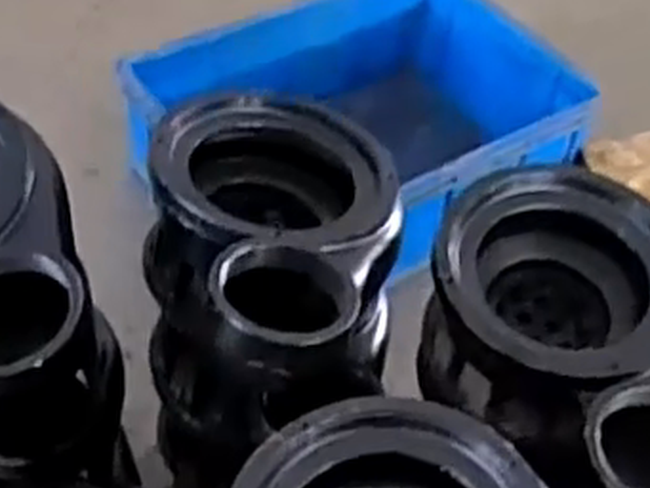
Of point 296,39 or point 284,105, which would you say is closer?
point 284,105

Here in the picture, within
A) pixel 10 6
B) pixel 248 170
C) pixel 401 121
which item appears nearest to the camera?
pixel 248 170

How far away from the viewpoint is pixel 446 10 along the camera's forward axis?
3.720 ft

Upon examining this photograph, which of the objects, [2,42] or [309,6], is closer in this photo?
[309,6]

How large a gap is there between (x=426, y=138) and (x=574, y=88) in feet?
0.718

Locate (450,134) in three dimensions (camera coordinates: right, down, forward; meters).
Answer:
(0.142, -0.123, 1.190)

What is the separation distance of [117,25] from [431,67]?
0.462 metres

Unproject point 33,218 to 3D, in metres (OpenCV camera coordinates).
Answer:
(-0.159, -0.014, 0.583)

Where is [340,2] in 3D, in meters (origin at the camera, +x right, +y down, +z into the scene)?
(0.016, -0.255, 1.121)

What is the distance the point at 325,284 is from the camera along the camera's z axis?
1.767ft

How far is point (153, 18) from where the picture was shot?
1433 millimetres

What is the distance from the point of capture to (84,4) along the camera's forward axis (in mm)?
1371

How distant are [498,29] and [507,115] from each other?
91mm

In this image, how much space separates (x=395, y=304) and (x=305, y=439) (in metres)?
0.222

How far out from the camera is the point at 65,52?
1.368 metres

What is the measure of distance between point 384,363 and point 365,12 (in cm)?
57.3

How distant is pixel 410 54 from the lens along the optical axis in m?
1.172

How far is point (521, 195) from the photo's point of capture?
1.963 ft

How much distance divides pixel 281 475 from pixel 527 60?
0.683 meters

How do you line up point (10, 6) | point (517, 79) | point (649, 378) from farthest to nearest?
point (10, 6) → point (517, 79) → point (649, 378)

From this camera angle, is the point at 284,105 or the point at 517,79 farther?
the point at 517,79

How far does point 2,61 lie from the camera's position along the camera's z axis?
4.470 ft

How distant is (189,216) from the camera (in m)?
0.576
